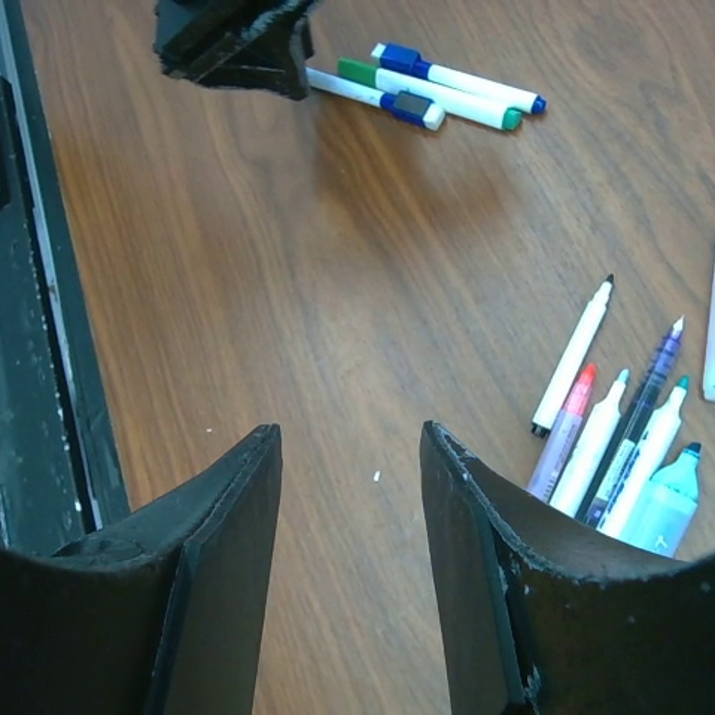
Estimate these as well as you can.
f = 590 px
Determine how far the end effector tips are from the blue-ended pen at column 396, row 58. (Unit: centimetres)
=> 28 centimeters
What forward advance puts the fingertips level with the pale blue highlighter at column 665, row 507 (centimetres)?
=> 3 centimeters
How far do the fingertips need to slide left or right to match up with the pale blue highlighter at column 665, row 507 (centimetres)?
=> 14 centimeters to the right
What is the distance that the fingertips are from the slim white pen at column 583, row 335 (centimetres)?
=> 18 centimeters
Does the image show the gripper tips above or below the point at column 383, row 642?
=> above
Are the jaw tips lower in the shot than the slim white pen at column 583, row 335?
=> yes
